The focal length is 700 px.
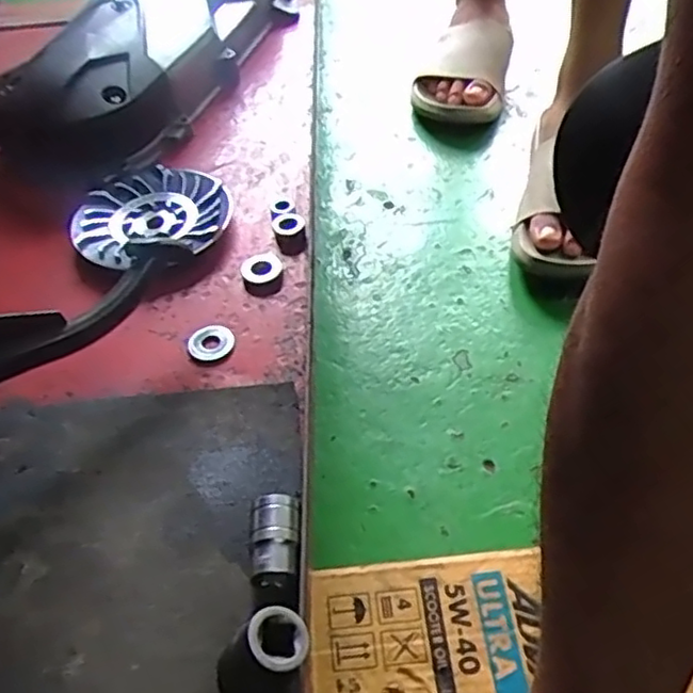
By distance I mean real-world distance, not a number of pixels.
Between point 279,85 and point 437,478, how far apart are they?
39.7cm

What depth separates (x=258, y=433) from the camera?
394 millimetres

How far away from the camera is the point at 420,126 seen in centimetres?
82.0

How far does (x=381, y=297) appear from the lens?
66.6cm

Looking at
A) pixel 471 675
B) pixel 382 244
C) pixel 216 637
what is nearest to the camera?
pixel 216 637

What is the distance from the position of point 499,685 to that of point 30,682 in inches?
10.57

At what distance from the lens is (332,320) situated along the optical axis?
0.652 metres

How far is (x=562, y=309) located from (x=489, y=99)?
0.322 m

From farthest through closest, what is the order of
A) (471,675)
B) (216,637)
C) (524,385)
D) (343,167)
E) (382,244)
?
(343,167) > (382,244) > (524,385) > (471,675) > (216,637)

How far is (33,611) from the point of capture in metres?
0.319

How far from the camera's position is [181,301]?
18.77 inches

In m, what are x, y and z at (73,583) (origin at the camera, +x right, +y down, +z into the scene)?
(-0.127, 0.110, 0.324)

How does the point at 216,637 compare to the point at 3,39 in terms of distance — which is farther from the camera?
the point at 3,39

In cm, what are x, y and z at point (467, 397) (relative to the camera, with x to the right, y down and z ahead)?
(10.1, 4.2, 58.3)

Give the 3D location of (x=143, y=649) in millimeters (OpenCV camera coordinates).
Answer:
(-86, 129, 295)

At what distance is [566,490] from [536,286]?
0.414m

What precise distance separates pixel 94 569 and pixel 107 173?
346 millimetres

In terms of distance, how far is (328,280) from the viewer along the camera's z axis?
2.249 feet

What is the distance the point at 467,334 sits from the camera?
0.628 meters

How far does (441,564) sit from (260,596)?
0.181m

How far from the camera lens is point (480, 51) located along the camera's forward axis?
0.844 m

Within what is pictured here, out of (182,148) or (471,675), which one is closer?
(471,675)
